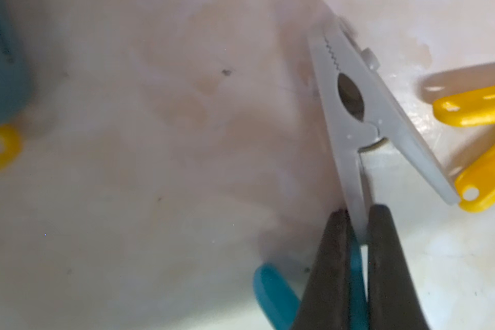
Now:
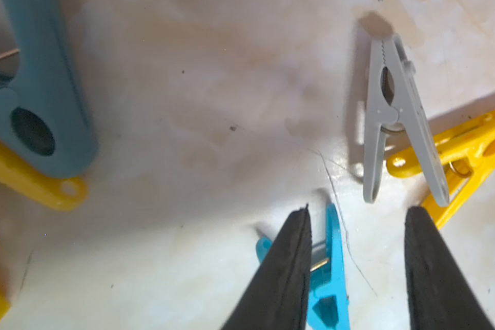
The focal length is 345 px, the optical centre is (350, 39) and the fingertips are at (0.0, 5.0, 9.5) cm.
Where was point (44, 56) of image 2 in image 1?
out of view
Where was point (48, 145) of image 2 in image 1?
out of view
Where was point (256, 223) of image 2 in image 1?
[260, 199]
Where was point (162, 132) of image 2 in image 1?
[126, 72]
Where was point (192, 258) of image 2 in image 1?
[174, 238]
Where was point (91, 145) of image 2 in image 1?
[23, 85]
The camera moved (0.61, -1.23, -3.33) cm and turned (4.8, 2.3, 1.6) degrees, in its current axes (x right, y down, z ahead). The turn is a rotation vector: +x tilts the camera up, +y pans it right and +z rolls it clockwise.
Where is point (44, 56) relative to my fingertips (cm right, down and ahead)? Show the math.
Same point in image 1: out of view, so can't triangulate
Depth ≈ 8.4 cm
Right of the camera = (x − centre x) × depth ÷ focal length = (44 − 350) × 8.4 ÷ 345 = -7.5 cm
Down from the camera = (y − centre y) × depth ÷ focal length = (56 − 39) × 8.4 ÷ 345 = 0.4 cm
Offset = (right, down, depth) − fingertips = (-7.5, 0.4, 8.4) − (0.0, 5.0, 9.5) = (-7.5, -4.6, -1.1) cm
Between the fingers? no
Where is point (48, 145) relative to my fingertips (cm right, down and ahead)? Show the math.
Same point in image 1: out of view, so can't triangulate
Depth ≈ 9.0 cm
Right of the camera ≈ -7.9 cm
Down from the camera ≈ 2.6 cm
Offset = (right, down, depth) − fingertips = (-7.9, 2.6, 9.0) − (0.0, 5.0, 9.5) = (-7.9, -2.4, -0.5) cm
Between the fingers? no
